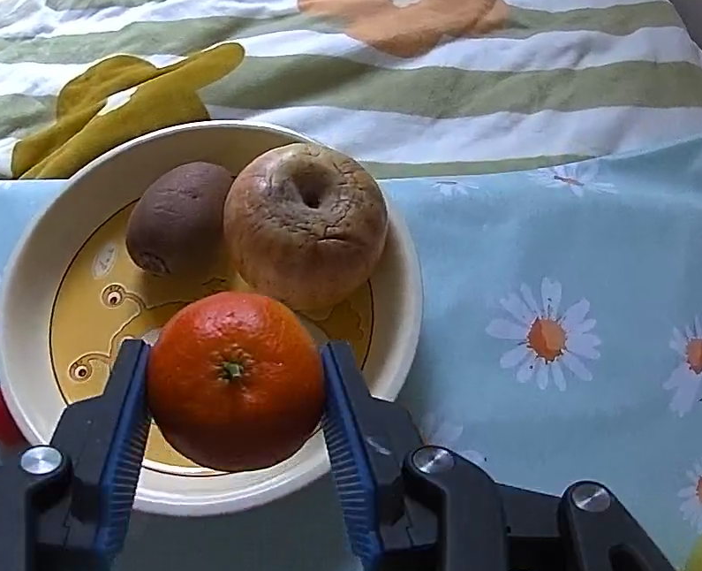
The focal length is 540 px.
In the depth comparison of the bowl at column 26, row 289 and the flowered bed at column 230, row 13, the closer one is the bowl.
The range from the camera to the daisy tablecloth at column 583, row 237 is 0.293 m.
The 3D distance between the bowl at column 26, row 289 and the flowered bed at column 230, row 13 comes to 0.568 m.
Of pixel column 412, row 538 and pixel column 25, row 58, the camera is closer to pixel column 412, row 538.
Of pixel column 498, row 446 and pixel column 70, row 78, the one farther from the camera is pixel column 70, row 78.
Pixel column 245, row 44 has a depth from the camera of 0.603 m.
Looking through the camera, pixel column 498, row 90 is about 0.600 m away.
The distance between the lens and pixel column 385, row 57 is 0.611 m.
